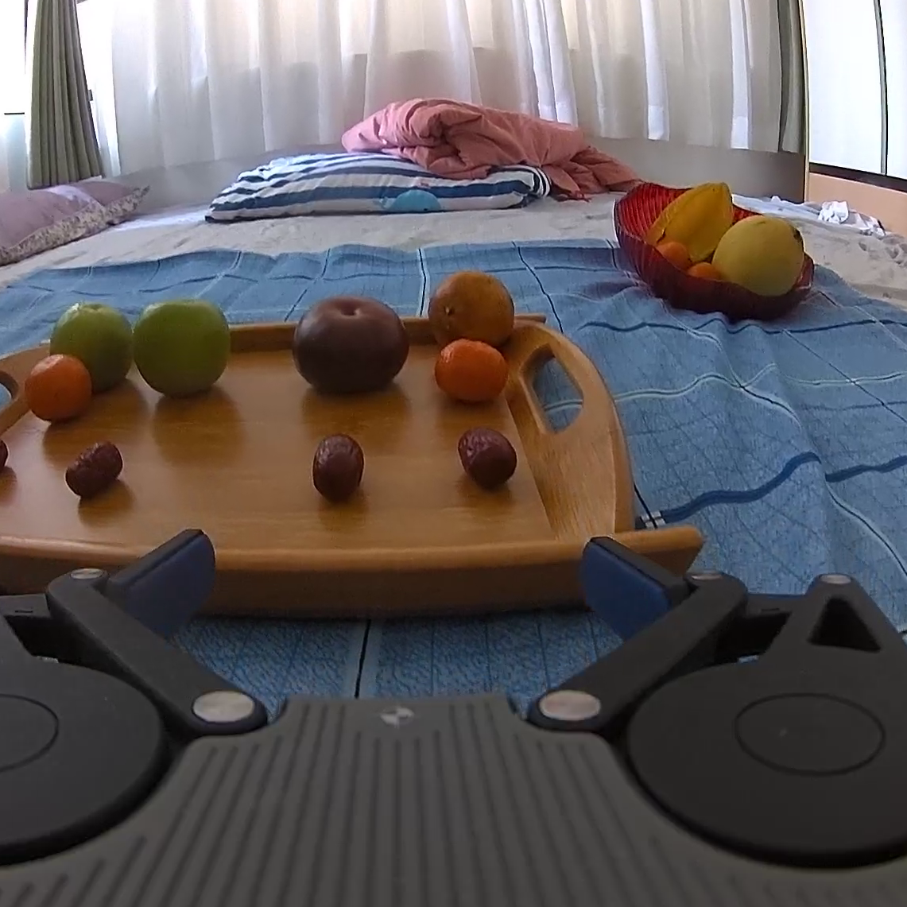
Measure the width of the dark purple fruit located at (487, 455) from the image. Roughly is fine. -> Something like 26 millimeters.
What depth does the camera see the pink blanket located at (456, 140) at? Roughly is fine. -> The depth is 1112 millimeters.
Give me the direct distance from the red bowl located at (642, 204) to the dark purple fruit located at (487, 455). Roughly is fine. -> Around 474 millimeters.
